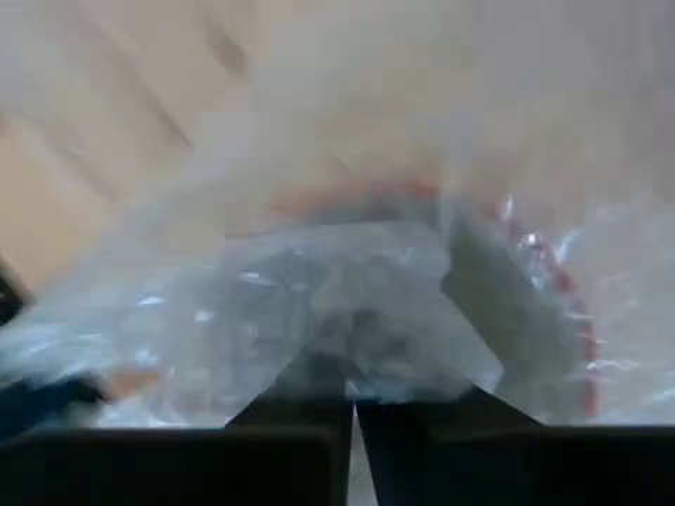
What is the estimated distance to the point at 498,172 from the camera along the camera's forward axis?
0.182 m

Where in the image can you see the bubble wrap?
(349, 331)

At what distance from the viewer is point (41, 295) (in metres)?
0.244

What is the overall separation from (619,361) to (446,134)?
11.6 centimetres

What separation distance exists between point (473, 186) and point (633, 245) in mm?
63

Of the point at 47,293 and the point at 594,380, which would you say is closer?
the point at 594,380

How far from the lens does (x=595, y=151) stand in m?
0.173

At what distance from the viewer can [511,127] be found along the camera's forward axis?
177 mm

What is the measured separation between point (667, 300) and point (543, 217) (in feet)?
0.184

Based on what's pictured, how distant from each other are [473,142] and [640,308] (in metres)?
0.092

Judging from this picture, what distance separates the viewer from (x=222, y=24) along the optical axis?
0.189 m

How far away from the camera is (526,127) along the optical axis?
176 millimetres

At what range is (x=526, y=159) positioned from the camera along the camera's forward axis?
7.02 inches

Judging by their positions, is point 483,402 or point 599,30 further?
point 599,30

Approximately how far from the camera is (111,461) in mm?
33

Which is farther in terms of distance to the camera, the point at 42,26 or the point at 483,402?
the point at 42,26

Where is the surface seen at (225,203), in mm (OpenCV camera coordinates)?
(-52, -23, 209)

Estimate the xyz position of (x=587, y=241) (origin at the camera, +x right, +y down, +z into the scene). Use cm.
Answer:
(9.6, -0.5, 18.1)
